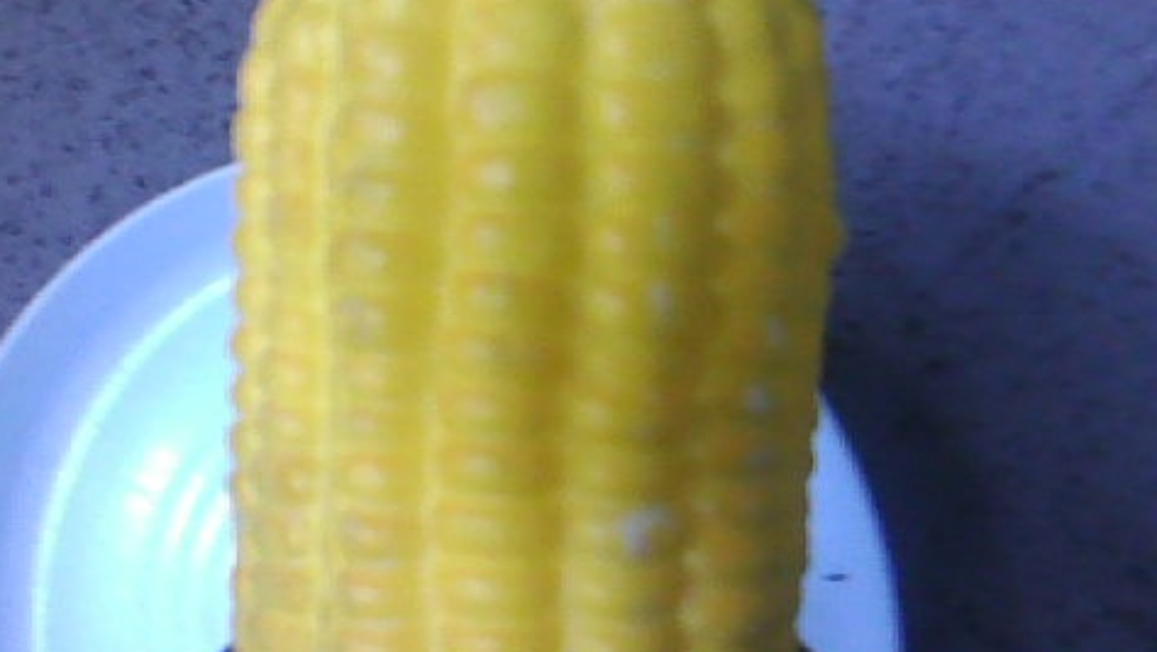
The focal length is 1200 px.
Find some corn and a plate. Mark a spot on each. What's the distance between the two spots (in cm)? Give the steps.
Corn: at (540, 235), depth ≈ 7.5 cm
Plate: at (74, 557), depth ≈ 24.8 cm
Gap in the image plane ≈ 9.9 cm
Depth gap = 24.8 − 7.5 = 17.3 cm
Total distance = √(gap in the image plane² + depth gap²) = √(9.9² + 17.3²) = 19.9 cm
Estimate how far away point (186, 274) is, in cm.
24.4
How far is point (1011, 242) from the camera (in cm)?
23.0
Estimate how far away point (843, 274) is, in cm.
23.4
